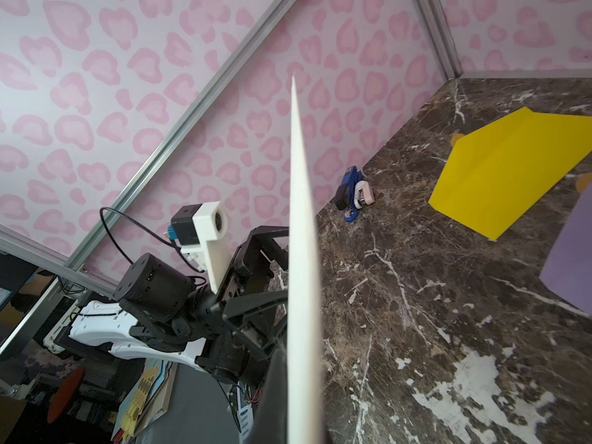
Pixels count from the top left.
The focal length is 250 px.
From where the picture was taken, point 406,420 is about 13 inches away.
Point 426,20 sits 23 inches from the camera.
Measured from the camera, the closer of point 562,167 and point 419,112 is point 562,167.
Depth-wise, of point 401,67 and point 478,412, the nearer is point 478,412.
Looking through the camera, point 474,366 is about 12 inches away.
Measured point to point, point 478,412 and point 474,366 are 2 inches apart.
